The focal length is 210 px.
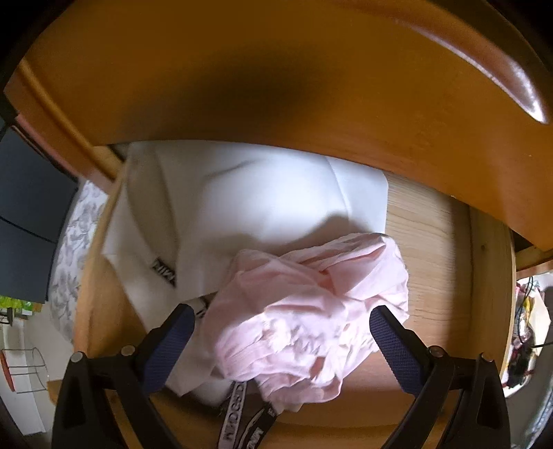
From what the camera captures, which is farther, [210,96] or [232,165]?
[232,165]

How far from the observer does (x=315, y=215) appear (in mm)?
151

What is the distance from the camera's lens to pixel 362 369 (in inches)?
5.94

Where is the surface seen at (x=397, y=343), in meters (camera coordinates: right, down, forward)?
(0.053, 0.045, 0.077)

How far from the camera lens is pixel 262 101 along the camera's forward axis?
2.46 inches

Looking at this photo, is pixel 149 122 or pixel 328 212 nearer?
pixel 149 122

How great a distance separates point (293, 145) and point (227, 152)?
0.06m

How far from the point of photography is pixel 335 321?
114 mm

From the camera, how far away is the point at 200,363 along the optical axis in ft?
0.40

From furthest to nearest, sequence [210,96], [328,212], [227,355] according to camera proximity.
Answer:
[328,212] → [227,355] → [210,96]

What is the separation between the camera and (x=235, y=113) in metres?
0.07

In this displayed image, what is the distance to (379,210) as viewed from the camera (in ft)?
0.58

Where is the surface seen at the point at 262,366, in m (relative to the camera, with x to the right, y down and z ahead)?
(-0.012, 0.079, 0.120)

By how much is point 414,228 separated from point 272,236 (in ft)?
0.48

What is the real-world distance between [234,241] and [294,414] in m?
0.15

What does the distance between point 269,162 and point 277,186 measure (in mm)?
16

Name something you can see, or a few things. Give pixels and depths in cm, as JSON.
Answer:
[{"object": "black-and-white lettered waistband", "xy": [233, 416], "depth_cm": 10.8}]

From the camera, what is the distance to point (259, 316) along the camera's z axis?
10.4 cm
